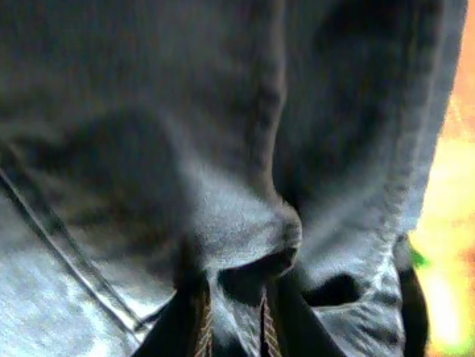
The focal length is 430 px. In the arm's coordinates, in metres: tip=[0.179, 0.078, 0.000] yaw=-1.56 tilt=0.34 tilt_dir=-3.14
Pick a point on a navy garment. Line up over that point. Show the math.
Navy garment: pixel (132, 89)
Going straight down, the gripper lands at: (231, 277)
Offset right in the picture ~ -0.016 m
Offset up in the picture ~ 0.047 m
Picture right, in the arm's axes = (cos(yaw), sin(yaw)) = (cos(-1.56), sin(-1.56)) = (0.011, -1.000)
Picture up, in the arm's axes = (-sin(yaw), cos(yaw)) = (1.000, 0.011)
Move = offset right * picture right + offset up * picture up = -0.016 * (0.011, -1.000) + 0.047 * (1.000, 0.011) = (0.047, 0.017) m
Goal = tip + move = (0.179, 0.078) + (0.047, 0.017) = (0.226, 0.095) m
Distance to move = sqrt(0.047**2 + 0.017**2) = 0.050 m
Lined up to begin with (within 0.02 m)? 0.050 >= 0.02, so no
